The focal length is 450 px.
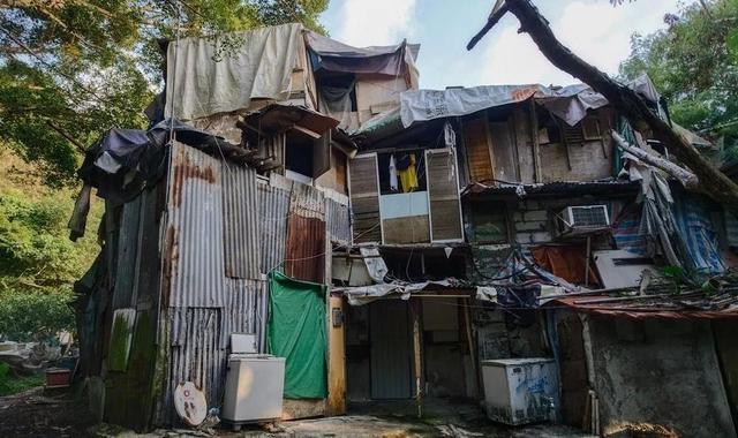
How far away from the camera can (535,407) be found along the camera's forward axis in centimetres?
951

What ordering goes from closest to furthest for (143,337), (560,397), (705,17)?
1. (143,337)
2. (560,397)
3. (705,17)

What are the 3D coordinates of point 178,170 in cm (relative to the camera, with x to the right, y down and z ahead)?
(-367, -94, 871)

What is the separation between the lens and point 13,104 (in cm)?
1161

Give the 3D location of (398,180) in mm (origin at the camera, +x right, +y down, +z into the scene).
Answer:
(886, -1164, 13648)

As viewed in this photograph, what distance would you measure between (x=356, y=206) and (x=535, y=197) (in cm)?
530

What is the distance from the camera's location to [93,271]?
12625 mm

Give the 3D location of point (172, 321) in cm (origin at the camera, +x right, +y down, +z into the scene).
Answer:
(-345, 179, 795)

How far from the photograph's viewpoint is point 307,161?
1241cm

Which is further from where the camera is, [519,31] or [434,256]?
[434,256]

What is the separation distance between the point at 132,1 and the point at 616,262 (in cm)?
1460

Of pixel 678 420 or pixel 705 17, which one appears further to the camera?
pixel 705 17

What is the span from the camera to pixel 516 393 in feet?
30.7

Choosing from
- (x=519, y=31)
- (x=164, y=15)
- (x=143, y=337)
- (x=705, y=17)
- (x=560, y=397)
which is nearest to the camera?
(x=519, y=31)

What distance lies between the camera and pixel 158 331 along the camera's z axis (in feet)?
25.7

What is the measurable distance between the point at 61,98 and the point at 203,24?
467 cm

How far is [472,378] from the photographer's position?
12.9m

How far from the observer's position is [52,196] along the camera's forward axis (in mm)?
22531

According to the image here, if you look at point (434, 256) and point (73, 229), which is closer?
point (73, 229)

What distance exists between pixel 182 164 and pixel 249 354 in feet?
12.8

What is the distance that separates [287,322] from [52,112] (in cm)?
913

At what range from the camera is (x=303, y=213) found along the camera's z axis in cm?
1110

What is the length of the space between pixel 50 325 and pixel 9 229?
10.1 meters
